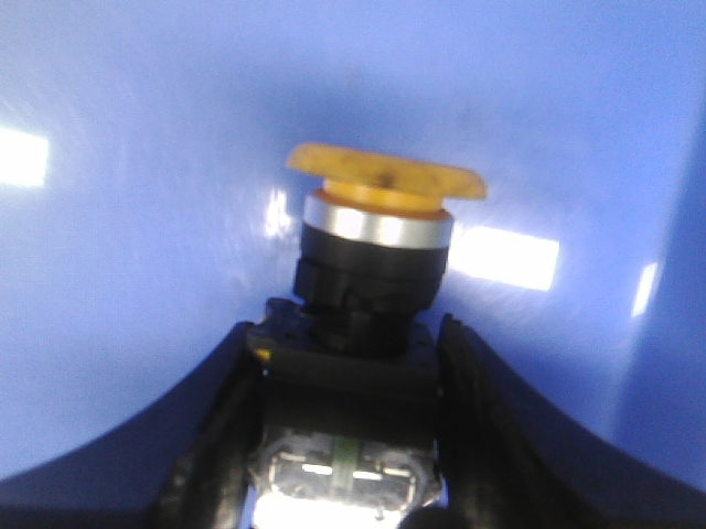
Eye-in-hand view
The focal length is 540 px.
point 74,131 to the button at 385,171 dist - 9cm.
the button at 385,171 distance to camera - 10cm.
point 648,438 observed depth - 14cm.
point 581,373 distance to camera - 14cm.
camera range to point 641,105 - 14cm.
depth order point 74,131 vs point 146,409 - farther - Point 74,131.
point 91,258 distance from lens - 14cm.
